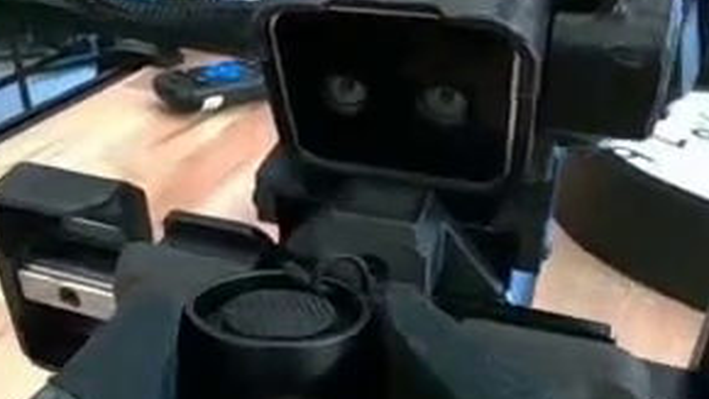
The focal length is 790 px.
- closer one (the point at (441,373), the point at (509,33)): the point at (441,373)
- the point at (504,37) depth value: 13.1 centimeters
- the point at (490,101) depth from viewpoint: 13.9 centimeters
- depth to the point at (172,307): 9.5 centimeters
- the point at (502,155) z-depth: 14.6 centimeters
